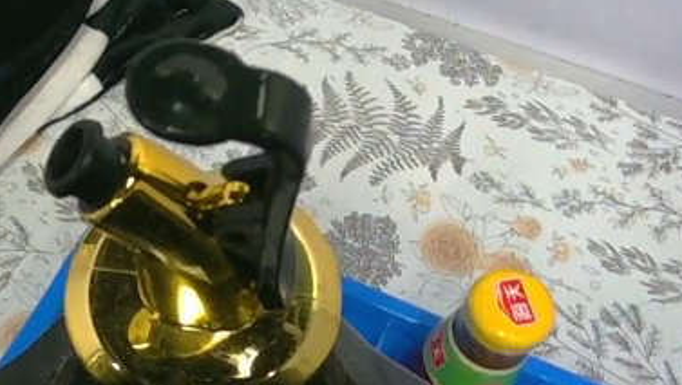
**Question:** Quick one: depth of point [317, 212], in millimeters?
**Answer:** The camera is separated from point [317, 212] by 554 mm.

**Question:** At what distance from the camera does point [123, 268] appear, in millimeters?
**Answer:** The camera sees point [123, 268] at a depth of 102 mm.

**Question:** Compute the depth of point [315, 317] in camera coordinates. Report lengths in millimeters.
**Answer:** Measured from the camera, point [315, 317] is 104 mm away.

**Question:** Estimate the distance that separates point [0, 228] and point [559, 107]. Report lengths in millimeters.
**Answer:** Between point [0, 228] and point [559, 107], the distance is 424 mm.

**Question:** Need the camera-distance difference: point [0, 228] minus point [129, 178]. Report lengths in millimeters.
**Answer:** With point [129, 178] set to zero depth, point [0, 228] sits at 437 mm.

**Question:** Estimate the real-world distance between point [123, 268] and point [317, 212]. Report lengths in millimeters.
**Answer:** A string stretched from point [123, 268] to point [317, 212] would measure 452 mm.

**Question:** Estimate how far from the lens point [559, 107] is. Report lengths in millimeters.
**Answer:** Point [559, 107] sits 629 mm from the camera.

